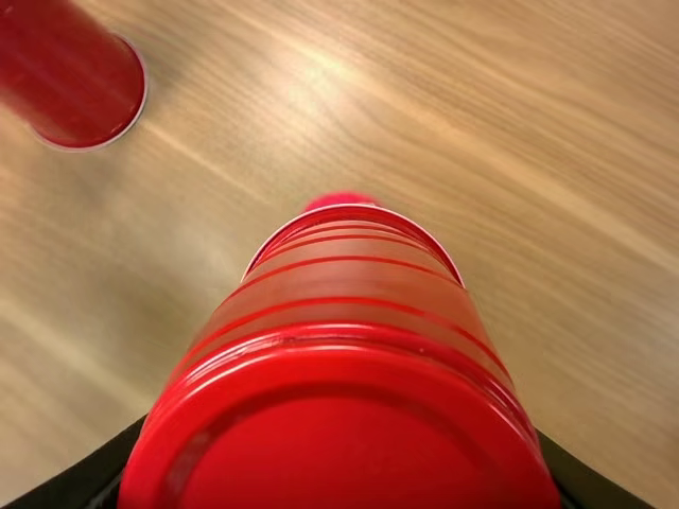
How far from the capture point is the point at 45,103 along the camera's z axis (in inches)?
9.79

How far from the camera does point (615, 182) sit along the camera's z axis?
0.918 feet

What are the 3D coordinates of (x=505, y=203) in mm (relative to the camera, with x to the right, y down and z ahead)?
(119, -37, 282)

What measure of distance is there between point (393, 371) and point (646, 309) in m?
0.298

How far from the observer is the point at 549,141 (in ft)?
0.933

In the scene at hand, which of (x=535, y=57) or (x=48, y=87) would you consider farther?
(x=535, y=57)

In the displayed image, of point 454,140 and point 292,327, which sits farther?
point 454,140

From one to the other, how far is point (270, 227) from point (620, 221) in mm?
239

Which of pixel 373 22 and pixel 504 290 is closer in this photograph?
pixel 504 290

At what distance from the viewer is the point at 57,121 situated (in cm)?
26.6

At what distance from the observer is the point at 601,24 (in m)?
0.290

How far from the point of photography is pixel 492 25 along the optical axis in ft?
0.963

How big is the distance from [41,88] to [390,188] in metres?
0.222

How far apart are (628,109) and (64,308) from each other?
16.52 inches

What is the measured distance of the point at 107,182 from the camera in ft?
0.966

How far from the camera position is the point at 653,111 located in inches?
11.16

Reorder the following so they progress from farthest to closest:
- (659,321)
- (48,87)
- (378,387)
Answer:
(659,321) → (48,87) → (378,387)

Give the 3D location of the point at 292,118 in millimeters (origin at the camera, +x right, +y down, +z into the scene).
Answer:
(-29, -99, 293)

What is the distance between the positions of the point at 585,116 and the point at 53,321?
0.400 metres

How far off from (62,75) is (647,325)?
0.401 metres

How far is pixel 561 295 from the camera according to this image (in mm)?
275

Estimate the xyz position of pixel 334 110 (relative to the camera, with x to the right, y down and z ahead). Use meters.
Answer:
(0.001, -0.104, 0.293)

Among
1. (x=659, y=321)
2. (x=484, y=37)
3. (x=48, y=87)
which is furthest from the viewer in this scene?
(x=484, y=37)
